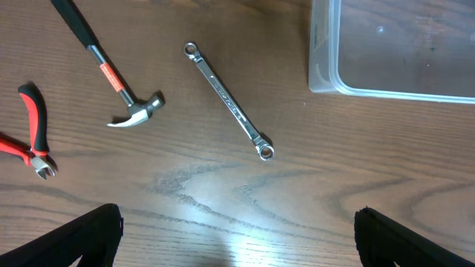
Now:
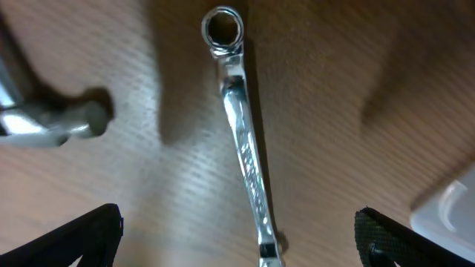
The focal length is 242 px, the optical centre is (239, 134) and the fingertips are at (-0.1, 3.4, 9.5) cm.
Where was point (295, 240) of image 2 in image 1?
[271, 134]
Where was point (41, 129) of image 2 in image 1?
[143, 111]
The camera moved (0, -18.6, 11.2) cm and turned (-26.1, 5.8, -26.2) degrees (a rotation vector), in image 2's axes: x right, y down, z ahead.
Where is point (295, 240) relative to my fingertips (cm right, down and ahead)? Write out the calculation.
Same point in image 1: (271, 134)
Lens distortion: small
Corrected for the turn = (271, 134) rotated by (26.1, -5.8, 26.2) degrees = (272, 31)
Disparity in y = 31 − 240 = -209 px
Pixels from centre = 31 − 134 = -103 px
Depth = (focal length × move down − pixels from centre × move ahead) / disparity = (242 × (-18.6) − (-103) × 11.2) / (-209) = (-4501.2 − (-1153.6)) / (-209) = -3347.6 / (-209) = 16.0 cm
Right of the camera = (x − centre x) × depth / focal length = (295 − 239) × 16.0 / 242 = 3.7 cm
Down from the camera = (y − centre y) × depth / focal length = (240 − 134) × 16.0 / 242 = 7.0 cm
Offset = (right, down, depth) − fingertips = (3.7, 7.0, 16.0) − (-0.1, 3.4, 9.5) = (3.8, 3.6, 6.5) cm
Would the fingertips close on that exact spot? no
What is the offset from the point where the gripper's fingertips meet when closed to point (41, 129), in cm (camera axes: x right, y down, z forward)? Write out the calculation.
Same point in image 1: (143, 111)
Lens distortion: small
Corrected for the turn = (143, 111) rotated by (26.1, -5.8, 26.2) degrees = (144, -78)
Disparity in y = -78 − 129 = -207 px
Pixels from centre = -78 − 134 = -212 px
Depth = (focal length × move down − pixels from centre × move ahead) / disparity = (242 × (-18.6) − (-212) × 11.2) / (-207) = (-4501.2 − (-2374.4)) / (-207) = -2126.8 / (-207) = 10.3 cm
Right of the camera = (x − centre x) × depth / focal length = (41 − 239) × 10.3 / 242 = -8.4 cm
Down from the camera = (y − centre y) × depth / focal length = (129 − 134) × 10.3 / 242 = -0.2 cm
Offset = (right, down, depth) − fingertips = (-8.4, -0.2, 10.3) − (-0.1, 3.4, 9.5) = (-8.3, -3.6, 0.8) cm
Would the fingertips close on that exact spot? no
